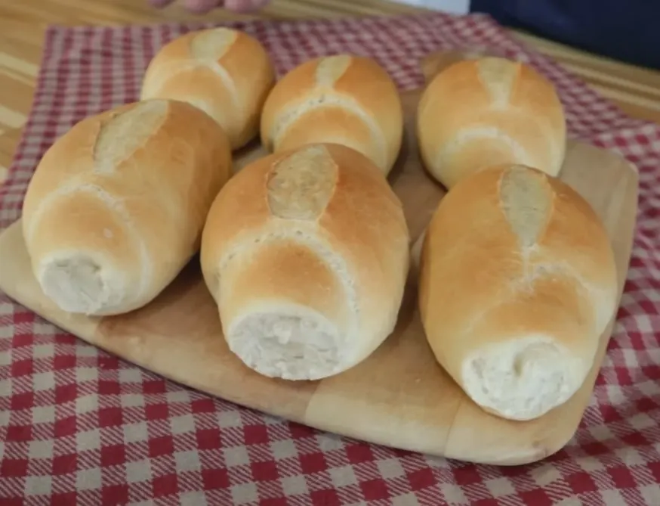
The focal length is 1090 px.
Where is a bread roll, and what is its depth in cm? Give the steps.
Location: (516, 290)
Opposite edges: (510, 165), (523, 419)
Size in the image = √((523 - 510)² + (419 - 165)²) = 254 px
Real size ≈ 10.3 cm
Depth = focal length × real size / size in the image = 1090 × 10.3 / 254 = 44.2 cm
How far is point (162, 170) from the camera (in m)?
0.488
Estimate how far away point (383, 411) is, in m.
0.450
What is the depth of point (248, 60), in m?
0.591
